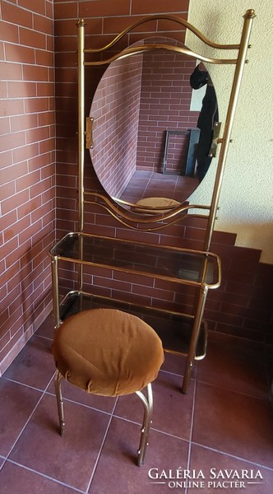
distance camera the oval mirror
1.54 metres.

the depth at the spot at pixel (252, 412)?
1.57 metres.

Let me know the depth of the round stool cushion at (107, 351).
1.23 metres.

